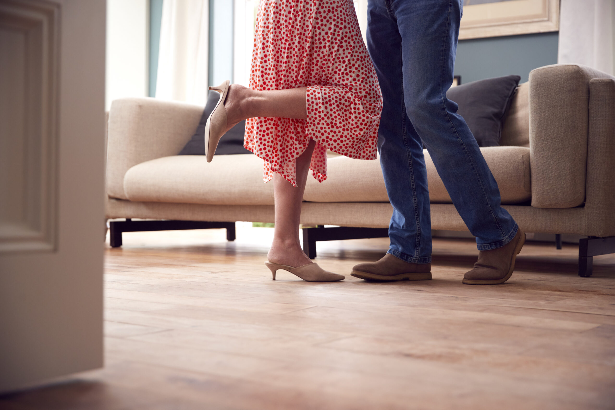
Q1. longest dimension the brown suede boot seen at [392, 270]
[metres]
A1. I make the brown suede boot seen at [392, 270] about 0.27 m.

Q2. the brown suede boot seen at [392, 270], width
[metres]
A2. Something like 0.09 m.

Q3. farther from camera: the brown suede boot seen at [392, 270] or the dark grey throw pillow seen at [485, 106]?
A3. the dark grey throw pillow

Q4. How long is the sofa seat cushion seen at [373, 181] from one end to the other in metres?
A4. Around 0.92 m, longest side.

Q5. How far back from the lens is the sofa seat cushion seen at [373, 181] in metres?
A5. 3.68 m, roughly.

